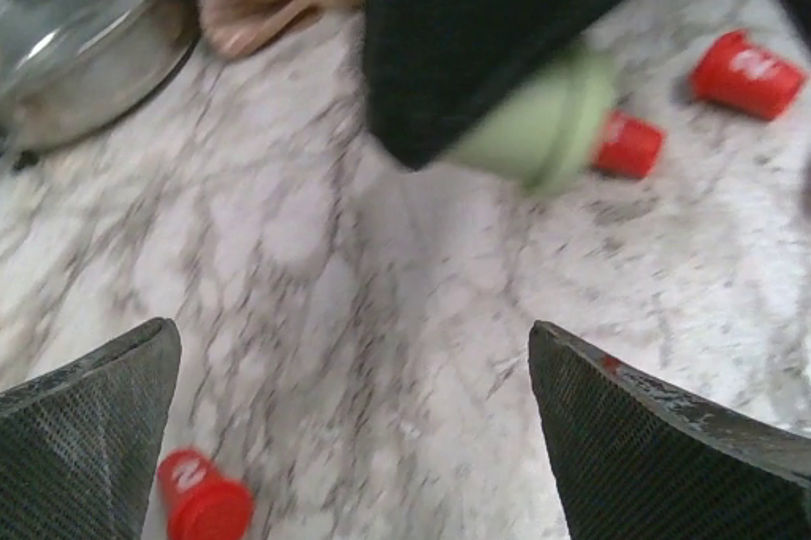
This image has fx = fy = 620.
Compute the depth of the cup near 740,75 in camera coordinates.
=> Close to 11.8 inches.
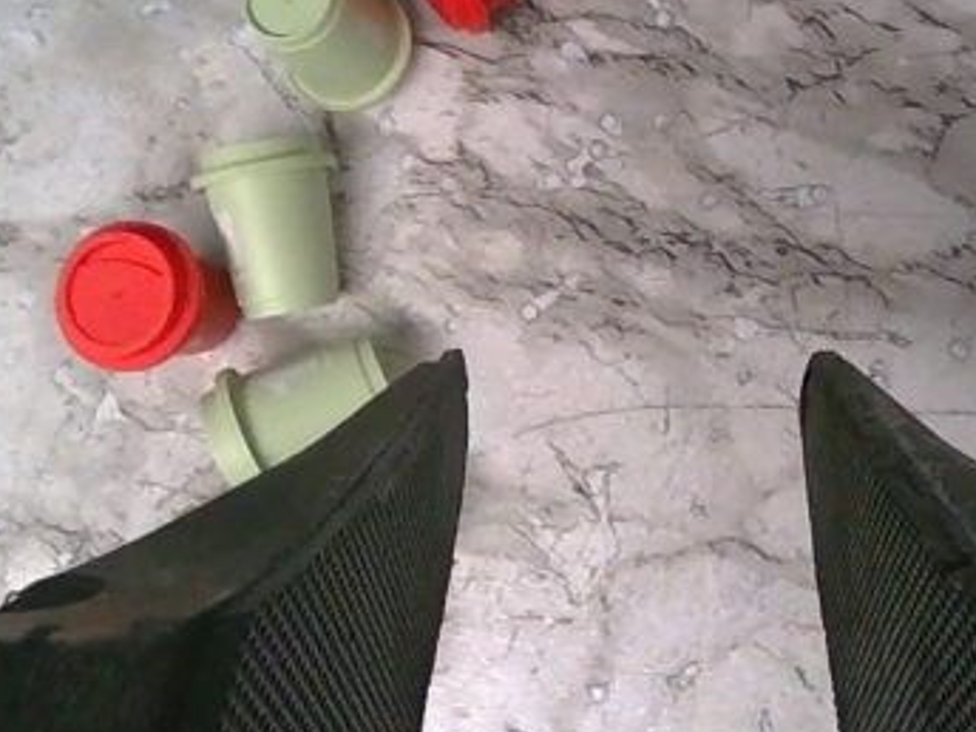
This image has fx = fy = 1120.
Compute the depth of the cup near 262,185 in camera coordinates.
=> Close to 10.8 inches.
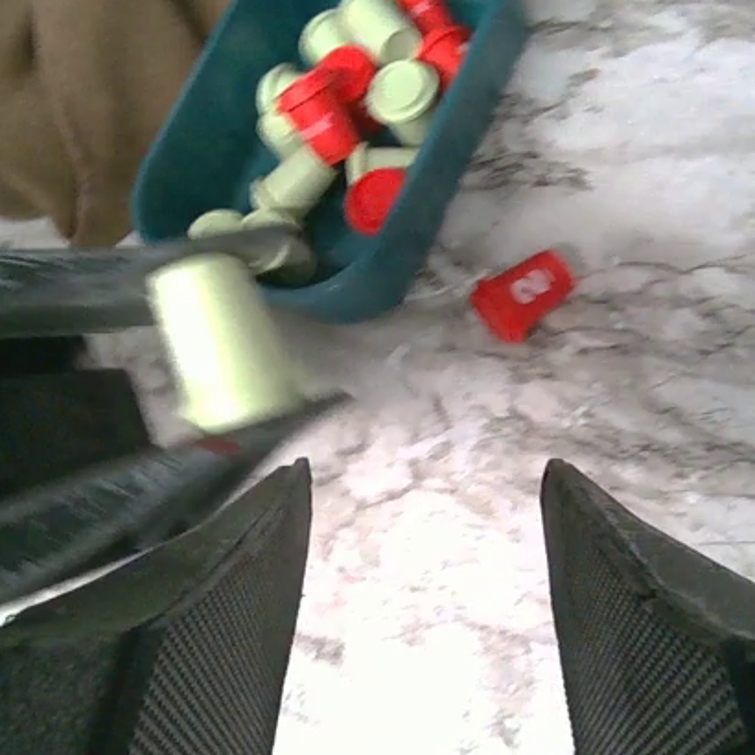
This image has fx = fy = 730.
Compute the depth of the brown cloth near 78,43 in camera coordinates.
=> Close to 15.9 inches.
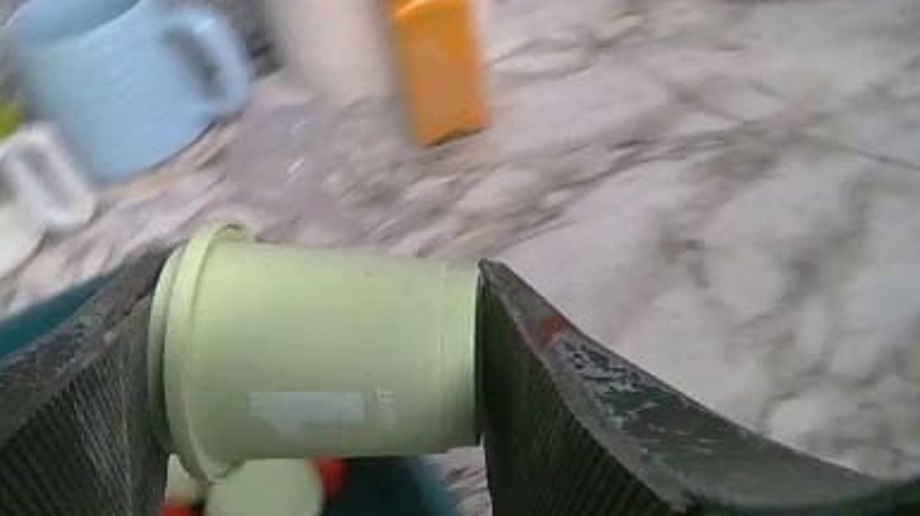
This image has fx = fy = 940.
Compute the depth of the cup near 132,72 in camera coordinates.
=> Close to 19.1 inches.
